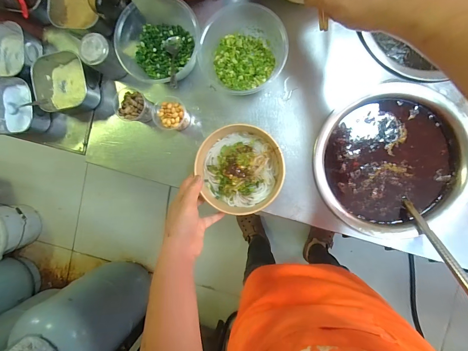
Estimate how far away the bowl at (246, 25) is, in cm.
44.0
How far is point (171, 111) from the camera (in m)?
0.45
